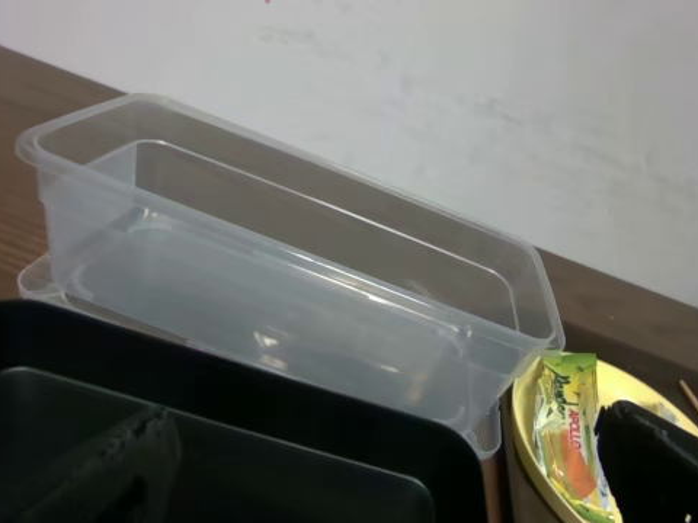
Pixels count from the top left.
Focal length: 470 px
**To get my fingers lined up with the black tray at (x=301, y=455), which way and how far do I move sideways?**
Left by 1.8 in.

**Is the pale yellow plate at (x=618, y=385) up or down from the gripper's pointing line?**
Down.

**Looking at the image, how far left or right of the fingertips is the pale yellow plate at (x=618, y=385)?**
Right by 7.9 in.

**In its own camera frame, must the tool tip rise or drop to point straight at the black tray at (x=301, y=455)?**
Down.

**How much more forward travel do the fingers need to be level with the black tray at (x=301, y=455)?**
4.7 in.

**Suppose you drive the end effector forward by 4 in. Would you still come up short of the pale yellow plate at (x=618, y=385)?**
Yes.

